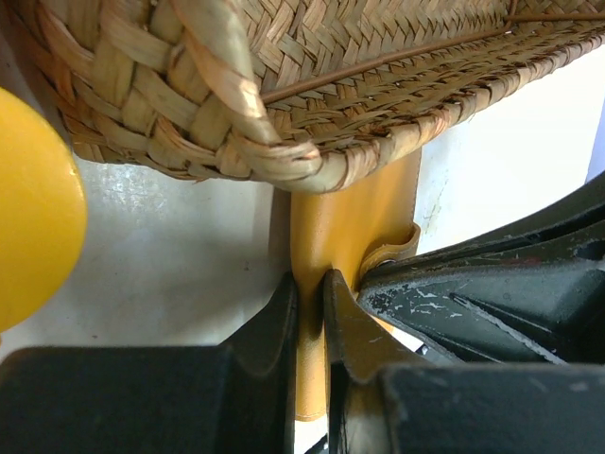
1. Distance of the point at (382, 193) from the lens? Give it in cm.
16.0 cm
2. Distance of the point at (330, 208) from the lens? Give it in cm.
13.4 cm
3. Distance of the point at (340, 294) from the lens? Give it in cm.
11.9 cm
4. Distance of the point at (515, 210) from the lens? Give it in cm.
34.8 cm
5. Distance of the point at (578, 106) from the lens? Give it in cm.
43.0 cm
